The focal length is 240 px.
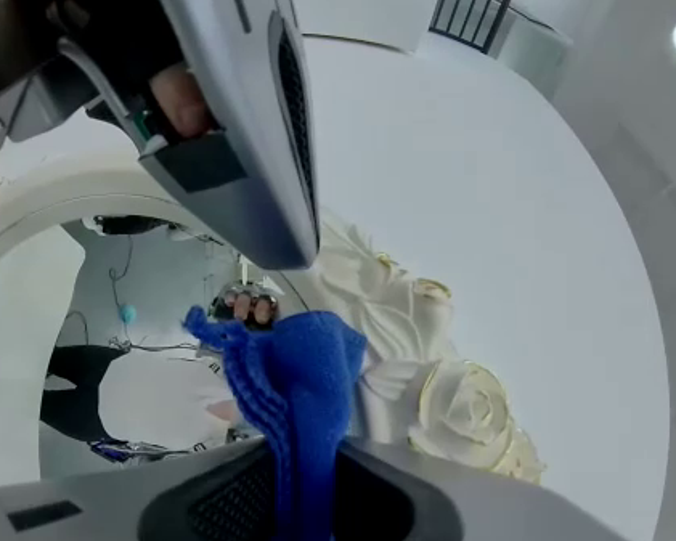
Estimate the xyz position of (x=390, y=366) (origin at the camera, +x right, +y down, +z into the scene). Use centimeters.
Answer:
(2.6, 4.5, 10.8)

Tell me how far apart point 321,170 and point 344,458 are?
20.1 cm

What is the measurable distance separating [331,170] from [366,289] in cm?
12.4

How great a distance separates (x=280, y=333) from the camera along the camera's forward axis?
0.297 feet

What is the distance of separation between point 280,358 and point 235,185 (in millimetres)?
63

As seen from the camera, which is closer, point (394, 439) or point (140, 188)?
point (394, 439)

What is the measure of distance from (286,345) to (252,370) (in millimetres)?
17

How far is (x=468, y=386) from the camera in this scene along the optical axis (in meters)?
0.095

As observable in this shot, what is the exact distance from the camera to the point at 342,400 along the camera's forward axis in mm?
81

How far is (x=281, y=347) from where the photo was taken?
3.44 inches

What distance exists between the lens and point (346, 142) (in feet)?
0.786

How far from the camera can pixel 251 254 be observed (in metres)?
0.081

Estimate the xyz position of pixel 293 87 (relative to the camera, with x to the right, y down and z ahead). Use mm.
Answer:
(-15, -68, 79)

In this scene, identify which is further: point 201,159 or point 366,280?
point 366,280

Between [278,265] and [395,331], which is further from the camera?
[395,331]

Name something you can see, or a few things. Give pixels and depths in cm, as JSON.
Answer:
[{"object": "cloth", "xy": [297, 410], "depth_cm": 7.5}]

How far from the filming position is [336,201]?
18.2cm

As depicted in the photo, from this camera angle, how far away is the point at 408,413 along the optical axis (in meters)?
0.096
